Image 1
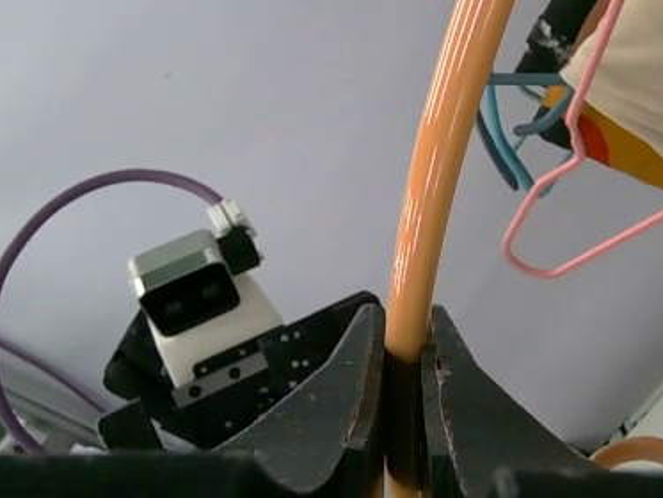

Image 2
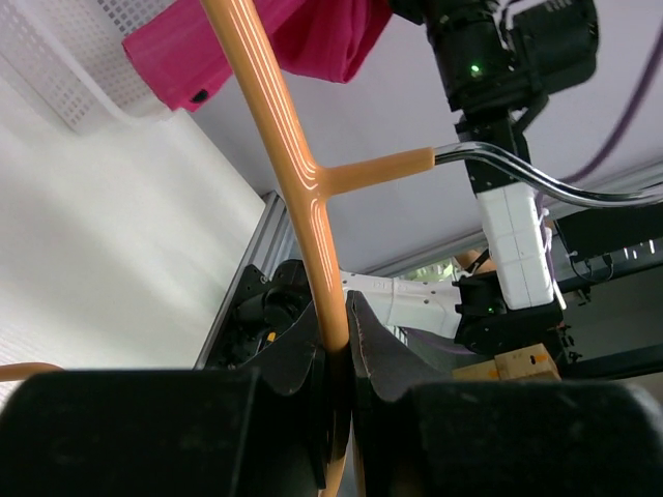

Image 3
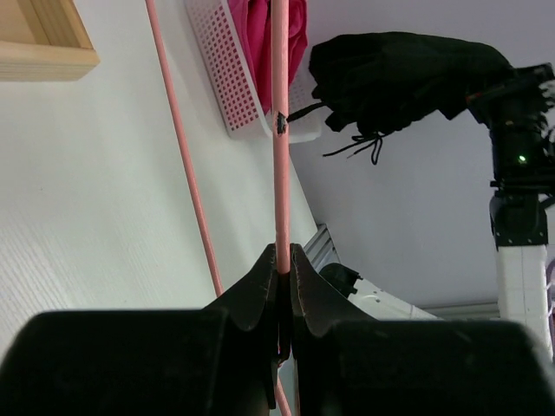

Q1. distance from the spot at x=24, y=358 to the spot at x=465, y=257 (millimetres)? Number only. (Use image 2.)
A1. 749

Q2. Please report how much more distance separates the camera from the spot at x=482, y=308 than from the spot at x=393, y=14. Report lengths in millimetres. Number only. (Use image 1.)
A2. 129

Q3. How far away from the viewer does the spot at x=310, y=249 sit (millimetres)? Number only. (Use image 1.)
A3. 808

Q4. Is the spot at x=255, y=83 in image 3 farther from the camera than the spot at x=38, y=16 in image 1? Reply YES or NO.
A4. NO

